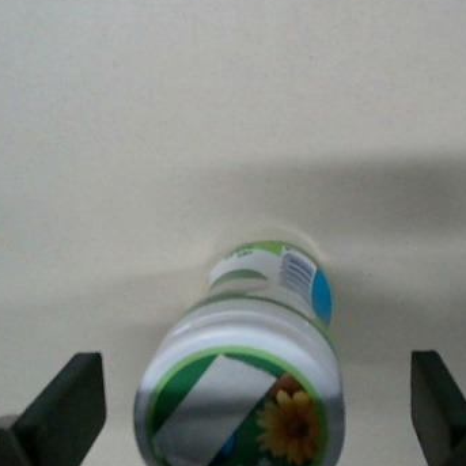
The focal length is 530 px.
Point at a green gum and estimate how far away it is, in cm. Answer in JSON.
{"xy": [245, 400], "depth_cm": 13.0}
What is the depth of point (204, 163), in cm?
20.8
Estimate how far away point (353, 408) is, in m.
0.221
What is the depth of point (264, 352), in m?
0.129
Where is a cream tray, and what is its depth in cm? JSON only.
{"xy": [397, 52], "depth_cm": 19.8}
